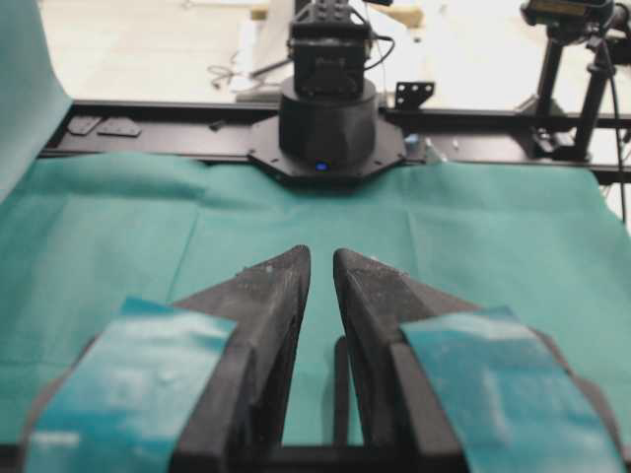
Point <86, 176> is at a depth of 741 mm.
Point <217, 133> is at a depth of 878 mm.
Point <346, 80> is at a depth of 720 mm.
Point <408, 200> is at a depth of 717 mm.
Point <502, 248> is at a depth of 642 mm.
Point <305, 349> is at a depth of 519 mm.
